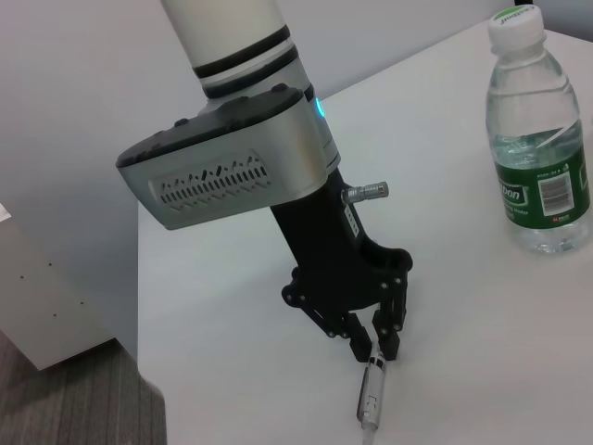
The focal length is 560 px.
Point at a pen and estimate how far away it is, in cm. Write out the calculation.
Pixel: (371, 401)
Edges: (358, 396), (382, 400)
Apparent span = sqrt((382 - 358)^2 + (400 - 396)^2) = 24 px
True span ≈ 1.6 cm
Distance from the camera = focal length * true span / apparent span = 560 * 1.6 / 24 = 37.3 cm
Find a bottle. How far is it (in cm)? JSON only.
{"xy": [537, 140], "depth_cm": 36.8}
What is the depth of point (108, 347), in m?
1.921
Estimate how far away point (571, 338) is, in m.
0.359
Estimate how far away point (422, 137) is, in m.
0.635
